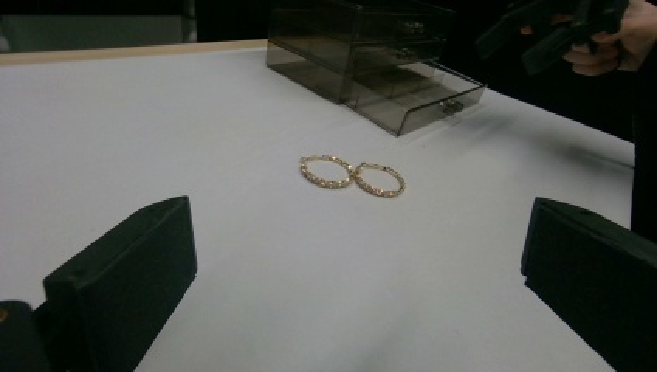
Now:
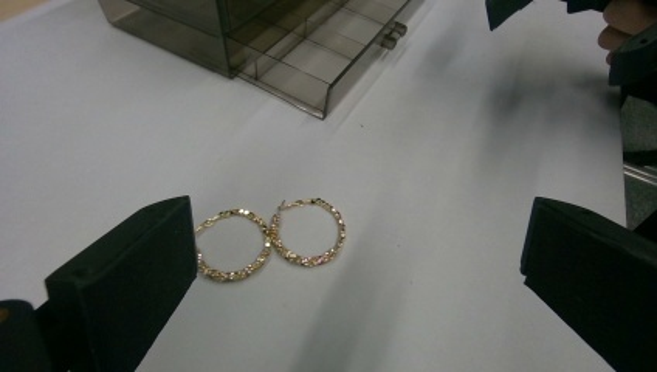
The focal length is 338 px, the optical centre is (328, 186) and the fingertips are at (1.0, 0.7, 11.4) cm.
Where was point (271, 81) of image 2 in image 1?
[366, 111]
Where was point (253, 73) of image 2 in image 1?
[354, 105]
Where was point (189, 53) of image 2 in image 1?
[314, 87]
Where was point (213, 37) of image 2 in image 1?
[338, 75]
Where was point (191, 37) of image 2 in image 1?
[320, 79]
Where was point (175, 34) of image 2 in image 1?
[310, 76]
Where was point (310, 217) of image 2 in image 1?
[382, 175]
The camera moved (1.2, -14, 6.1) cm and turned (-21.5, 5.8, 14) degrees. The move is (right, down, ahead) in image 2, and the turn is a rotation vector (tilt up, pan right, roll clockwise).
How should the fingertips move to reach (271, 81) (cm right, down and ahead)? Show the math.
Match in image 1: (366, 111)
Lens distortion: small
With the camera's turn undone = (366, 111) rotated by (21.5, -5.8, -14) degrees = (295, -44)
Parallax in y = -44 - 81 = -125 px
Pixels from centre = -44 - 186 = -230 px
Depth = (focal length * move down - pixels from centre * move ahead) / parallax = (338 * (-14) - (-230) * 6.1) / (-125) = (-4732 - (-1403)) / (-125) = -3329 / (-125) = 26.6 cm
Right of the camera = (x - centre x) * depth / focal length = (271 - 328) * 26.6 / 338 = -4.5 cm
Down from the camera = (y - centre y) * depth / focal length = (81 - 186) * 26.6 / 338 = -8.3 cm
From the fingertips = (right, down, depth) - fingertips = (-4.5, -8.3, 26.6) - (1.0, 0.7, 11.4) = (-5.5, -9.0, 15.2) cm
Would closing now pinch that exact spot? no
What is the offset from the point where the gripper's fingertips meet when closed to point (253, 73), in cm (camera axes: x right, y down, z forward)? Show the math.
Match in image 1: (354, 105)
Lens distortion: small
With the camera's turn undone = (354, 105) rotated by (21.5, -5.8, -14) degrees = (280, -50)
Parallax in y = -50 - 73 = -123 px
Pixels from centre = -50 - 186 = -236 px
Depth = (focal length * move down - pixels from centre * move ahead) / parallax = (338 * (-14) - (-236) * 6.1) / (-123) = (-4732 - (-1439.6)) / (-123) = -3292.4 / (-123) = 26.8 cm
Right of the camera = (x - centre x) * depth / focal length = (253 - 328) * 26.8 / 338 = -5.9 cm
Down from the camera = (y - centre y) * depth / focal length = (73 - 186) * 26.8 / 338 = -9.0 cm
From the fingertips = (right, down, depth) - fingertips = (-5.9, -9.0, 26.8) - (1.0, 0.7, 11.4) = (-6.9, -9.7, 15.4) cm
Would closing now pinch that exact spot? no
